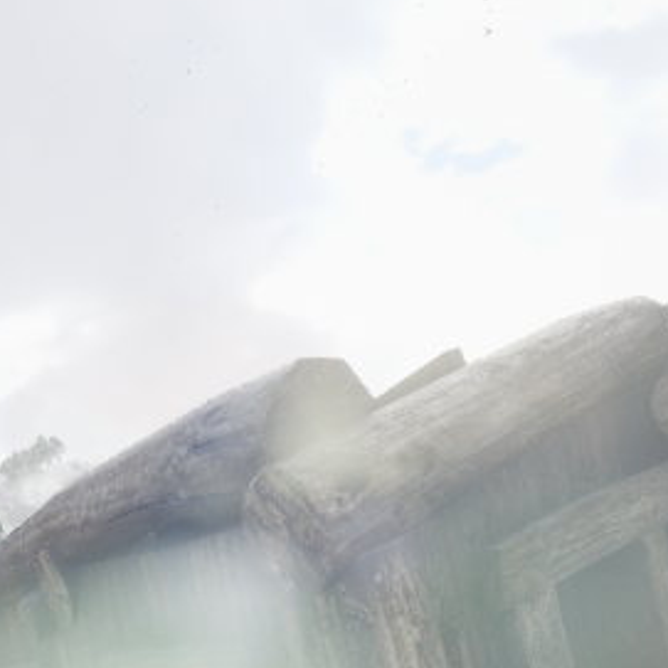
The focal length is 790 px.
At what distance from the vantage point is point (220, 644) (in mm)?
2820

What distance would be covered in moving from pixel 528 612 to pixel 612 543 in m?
0.57

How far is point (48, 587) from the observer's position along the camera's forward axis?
4122 millimetres

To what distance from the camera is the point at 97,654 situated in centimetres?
381

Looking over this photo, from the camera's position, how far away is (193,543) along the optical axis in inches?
121

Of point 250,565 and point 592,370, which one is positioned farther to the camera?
point 592,370

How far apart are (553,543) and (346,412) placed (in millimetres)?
942

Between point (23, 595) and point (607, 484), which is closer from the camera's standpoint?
point (607, 484)

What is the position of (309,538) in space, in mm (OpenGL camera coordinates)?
(-78, -641, -2353)

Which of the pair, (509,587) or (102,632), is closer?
(509,587)

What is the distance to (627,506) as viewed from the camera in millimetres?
3264

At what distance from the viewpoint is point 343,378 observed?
2874mm

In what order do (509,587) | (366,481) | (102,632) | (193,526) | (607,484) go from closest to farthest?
(366,481) → (509,587) → (193,526) → (607,484) → (102,632)

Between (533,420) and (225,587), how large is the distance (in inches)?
53.2

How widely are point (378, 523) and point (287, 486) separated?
0.32 m

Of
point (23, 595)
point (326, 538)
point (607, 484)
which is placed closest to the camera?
point (326, 538)

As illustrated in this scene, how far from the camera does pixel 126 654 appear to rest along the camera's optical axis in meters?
3.33

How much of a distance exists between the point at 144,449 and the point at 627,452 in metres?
2.15

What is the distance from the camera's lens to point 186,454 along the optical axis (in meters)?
2.96

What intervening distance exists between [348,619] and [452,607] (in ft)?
1.46

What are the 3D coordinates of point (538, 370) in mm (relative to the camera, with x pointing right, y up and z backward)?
(805, -182, -3240)

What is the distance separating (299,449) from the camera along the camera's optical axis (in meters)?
2.62

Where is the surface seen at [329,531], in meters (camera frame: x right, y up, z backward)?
(-0.02, -0.60, -2.31)
